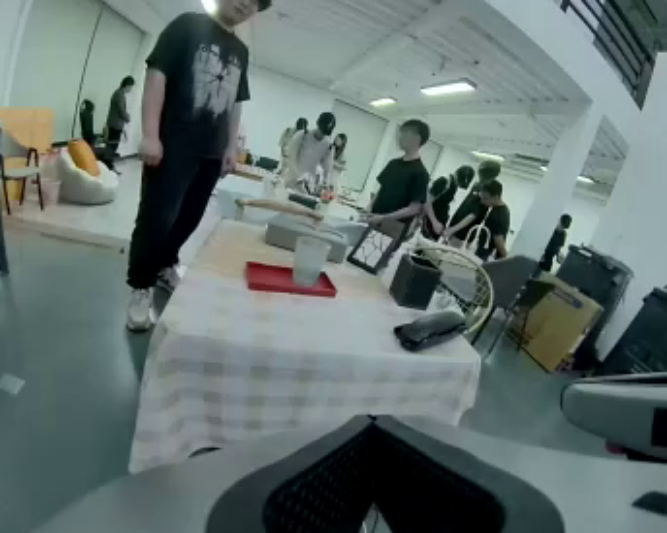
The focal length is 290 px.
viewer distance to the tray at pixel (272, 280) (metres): 0.64
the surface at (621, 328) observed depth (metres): 1.82
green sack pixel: Green sack not found
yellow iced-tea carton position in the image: Not in frame
